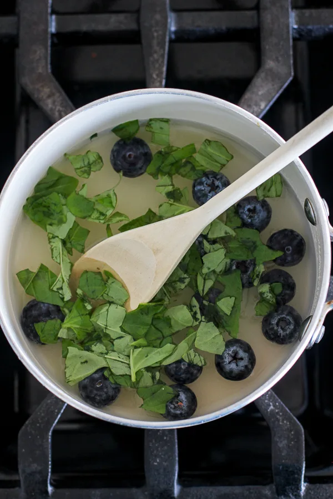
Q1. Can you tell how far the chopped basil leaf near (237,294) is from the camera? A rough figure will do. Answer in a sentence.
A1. Seen from the camera, the chopped basil leaf near (237,294) lies at a depth of 32 centimetres.

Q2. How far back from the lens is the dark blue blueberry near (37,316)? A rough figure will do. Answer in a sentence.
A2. The z-distance from the camera to the dark blue blueberry near (37,316) is 32 centimetres.

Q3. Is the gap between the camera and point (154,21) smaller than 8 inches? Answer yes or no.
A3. No

